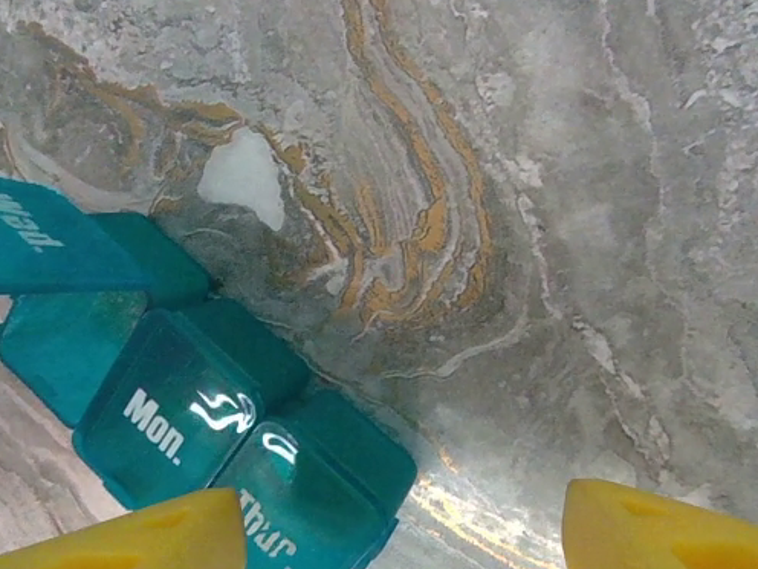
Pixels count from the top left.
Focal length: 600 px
lateral delta fingertips to the containers at (196, 424)
Give it in mm.
=> left by 37 millimetres
How far is the containers at (196, 424) from me, looking through this camera (mm)?
=> around 107 millimetres
